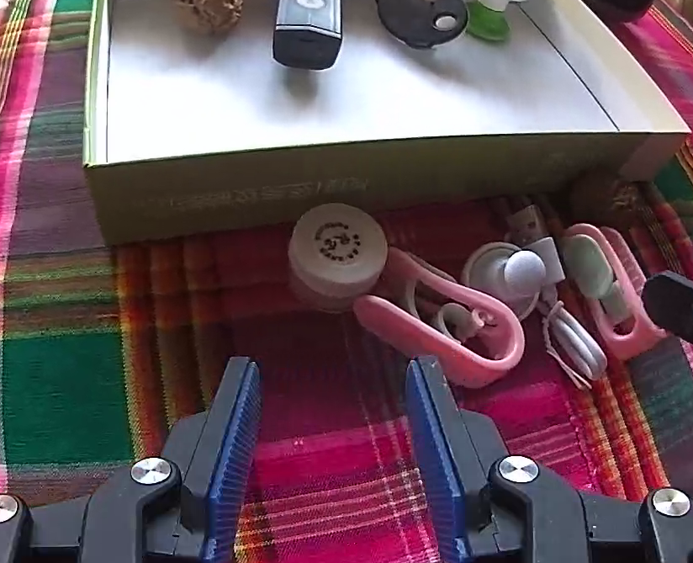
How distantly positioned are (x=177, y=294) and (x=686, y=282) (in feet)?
0.523

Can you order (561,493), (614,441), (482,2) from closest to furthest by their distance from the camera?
(561,493), (614,441), (482,2)

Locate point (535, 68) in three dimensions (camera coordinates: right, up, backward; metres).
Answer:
(0.100, 0.110, -0.243)

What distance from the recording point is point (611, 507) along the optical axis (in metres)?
0.075

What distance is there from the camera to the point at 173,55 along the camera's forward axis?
0.627ft

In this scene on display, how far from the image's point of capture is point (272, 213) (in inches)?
6.08

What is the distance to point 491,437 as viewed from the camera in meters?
0.092

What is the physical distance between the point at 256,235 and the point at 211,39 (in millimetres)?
103

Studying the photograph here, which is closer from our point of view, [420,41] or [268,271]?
[268,271]

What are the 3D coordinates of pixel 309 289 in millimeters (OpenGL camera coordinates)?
(-10, -2, -140)

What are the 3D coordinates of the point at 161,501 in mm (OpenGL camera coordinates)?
(-29, -36, -75)

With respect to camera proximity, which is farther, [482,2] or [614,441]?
[482,2]

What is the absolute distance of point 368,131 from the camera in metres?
0.192

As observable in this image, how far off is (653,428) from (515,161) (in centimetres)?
10.7

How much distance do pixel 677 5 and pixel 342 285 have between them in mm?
556

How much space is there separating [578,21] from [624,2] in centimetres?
9.6

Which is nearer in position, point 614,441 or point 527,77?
point 614,441

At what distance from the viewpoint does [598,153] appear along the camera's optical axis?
180 mm

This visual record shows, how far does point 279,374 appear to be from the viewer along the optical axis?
0.460 ft

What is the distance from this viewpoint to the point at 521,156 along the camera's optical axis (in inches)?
6.55

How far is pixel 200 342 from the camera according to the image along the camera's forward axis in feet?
0.457

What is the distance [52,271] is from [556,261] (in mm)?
158

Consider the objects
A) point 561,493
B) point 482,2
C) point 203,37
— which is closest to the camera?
point 561,493
